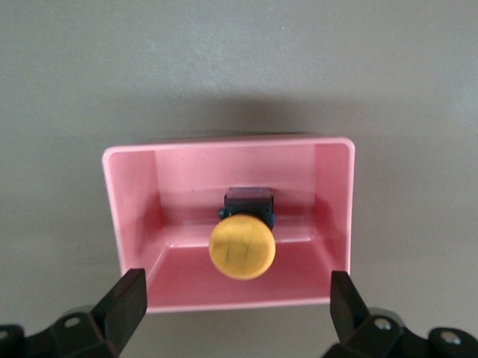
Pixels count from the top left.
If the left and right halves of the photo were swapped, would the part of the pink plastic bin seen at [167, 187] end up in the left half?
Answer: no
To centre the pink plastic bin seen at [167, 187] in the photo, should the pink plastic bin seen at [167, 187] be slid right or left, as seen from the camera?
Answer: right
